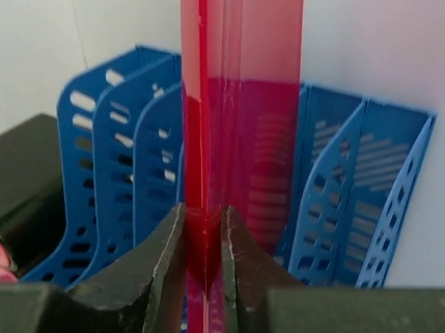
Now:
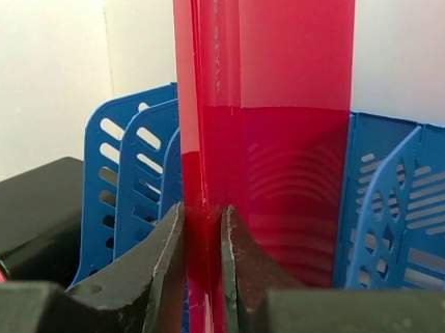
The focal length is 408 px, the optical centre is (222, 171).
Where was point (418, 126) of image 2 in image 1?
[363, 101]
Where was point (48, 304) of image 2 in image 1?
on the gripper
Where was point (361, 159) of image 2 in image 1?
[315, 126]
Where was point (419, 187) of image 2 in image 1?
[364, 151]
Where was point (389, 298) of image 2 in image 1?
on the gripper
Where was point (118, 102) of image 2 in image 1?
[86, 74]
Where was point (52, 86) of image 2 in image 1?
[16, 35]
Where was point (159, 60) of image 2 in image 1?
[123, 8]
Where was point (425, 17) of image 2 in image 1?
out of view
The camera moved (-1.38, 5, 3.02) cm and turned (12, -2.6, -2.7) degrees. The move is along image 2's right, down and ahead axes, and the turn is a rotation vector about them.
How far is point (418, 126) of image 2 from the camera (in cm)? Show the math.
Match in image 1: (363, 101)
Lens distortion: small
Corrected for the turn = (363, 101) rotated by (-12, 2.6, 2.7) degrees = (383, 194)
Parallax in y = 194 - 126 = 68 px
Pixels from centre = 194 - 171 = 23 px
Depth = (focal length * move down - pixels from centre * move ahead) / parallax = (408 * 5 - 23 * 3.02) / 68 = (2040 - 69.46) / 68 = 1970.54 / 68 = 29.0 cm
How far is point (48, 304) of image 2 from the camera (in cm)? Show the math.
Match in image 1: it moves with the camera, so can't triangulate
Depth ≈ 3.7 cm
